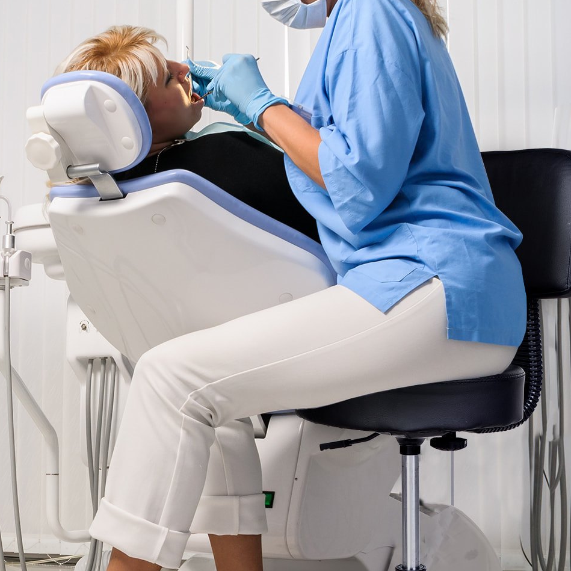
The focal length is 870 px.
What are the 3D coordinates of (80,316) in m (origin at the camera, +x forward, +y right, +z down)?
(1.95, -0.47, 0.07)

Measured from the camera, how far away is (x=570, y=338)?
7.06ft

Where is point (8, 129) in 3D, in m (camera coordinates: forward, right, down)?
(3.09, -0.99, -0.56)

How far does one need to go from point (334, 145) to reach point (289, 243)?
7.1 inches

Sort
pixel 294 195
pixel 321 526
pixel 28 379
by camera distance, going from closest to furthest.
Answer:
pixel 294 195
pixel 321 526
pixel 28 379

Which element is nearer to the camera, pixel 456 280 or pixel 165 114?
pixel 456 280

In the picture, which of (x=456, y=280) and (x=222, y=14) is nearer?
(x=456, y=280)

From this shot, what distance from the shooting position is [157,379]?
1180 millimetres

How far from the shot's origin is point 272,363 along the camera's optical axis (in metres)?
1.14

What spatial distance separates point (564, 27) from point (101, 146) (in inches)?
84.5

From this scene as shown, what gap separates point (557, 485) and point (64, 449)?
1609 mm

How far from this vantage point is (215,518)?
140cm

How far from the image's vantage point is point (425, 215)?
3.89ft

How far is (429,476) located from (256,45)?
1554mm

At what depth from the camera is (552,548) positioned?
2.07 metres

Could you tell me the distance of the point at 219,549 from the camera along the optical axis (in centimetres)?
145

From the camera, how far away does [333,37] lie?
125 cm

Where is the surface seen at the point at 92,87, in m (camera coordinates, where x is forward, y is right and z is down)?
(1.15, -0.25, -0.26)

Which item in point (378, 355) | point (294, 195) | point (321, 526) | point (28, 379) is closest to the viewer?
point (378, 355)

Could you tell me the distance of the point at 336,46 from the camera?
1.23 meters

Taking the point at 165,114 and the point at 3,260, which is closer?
the point at 165,114

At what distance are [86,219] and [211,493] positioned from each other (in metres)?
0.51

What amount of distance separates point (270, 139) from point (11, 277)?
2.12ft
